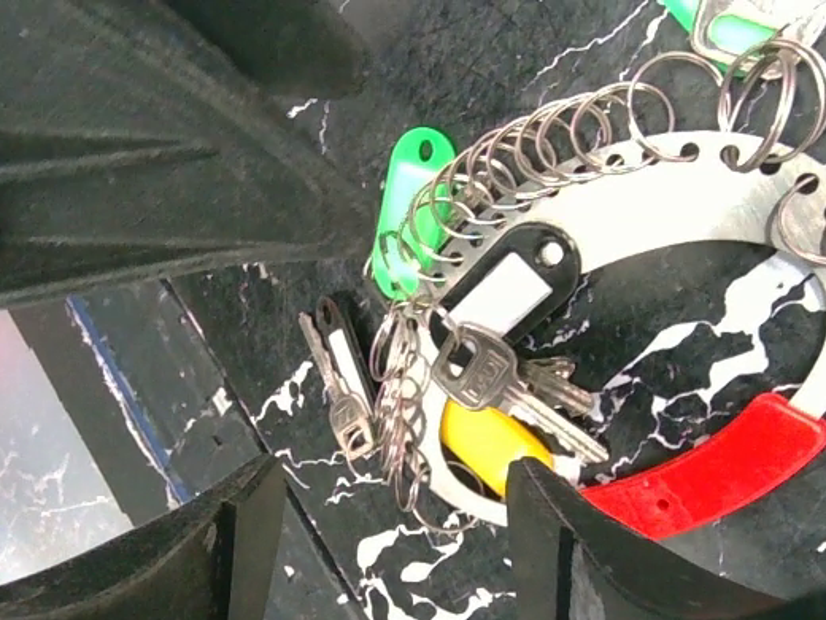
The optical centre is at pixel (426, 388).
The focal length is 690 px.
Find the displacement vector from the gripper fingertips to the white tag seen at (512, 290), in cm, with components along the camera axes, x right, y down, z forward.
[2.9, -4.2, 2.4]
